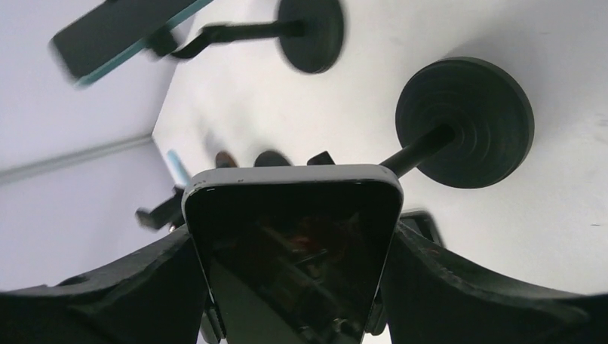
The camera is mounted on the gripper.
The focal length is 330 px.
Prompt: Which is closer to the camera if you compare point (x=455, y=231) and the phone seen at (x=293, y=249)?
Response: the phone seen at (x=293, y=249)

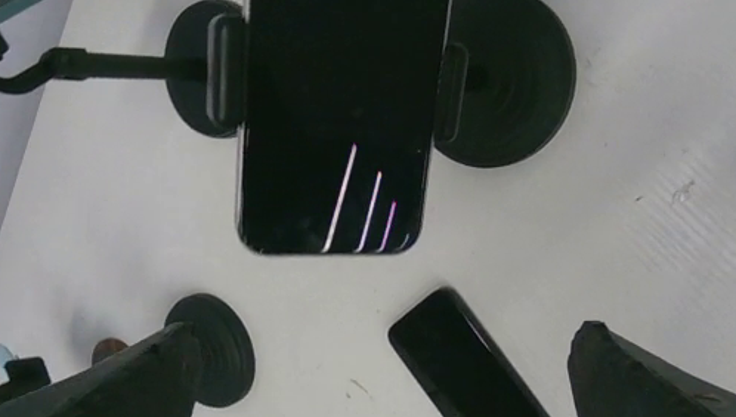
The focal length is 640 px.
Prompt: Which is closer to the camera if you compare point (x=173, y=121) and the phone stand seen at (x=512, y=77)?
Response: the phone stand seen at (x=512, y=77)

